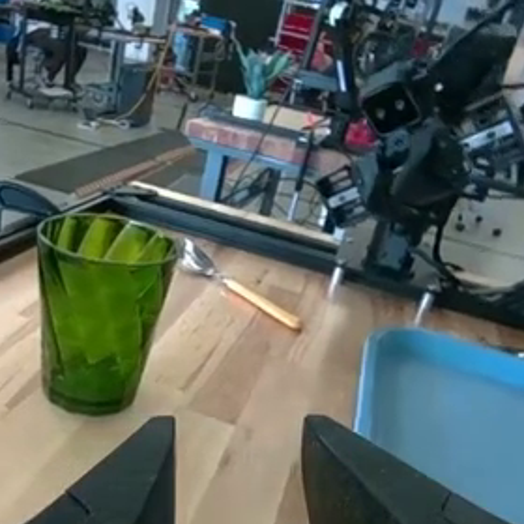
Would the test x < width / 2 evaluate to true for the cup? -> yes
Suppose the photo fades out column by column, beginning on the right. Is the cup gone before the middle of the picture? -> no
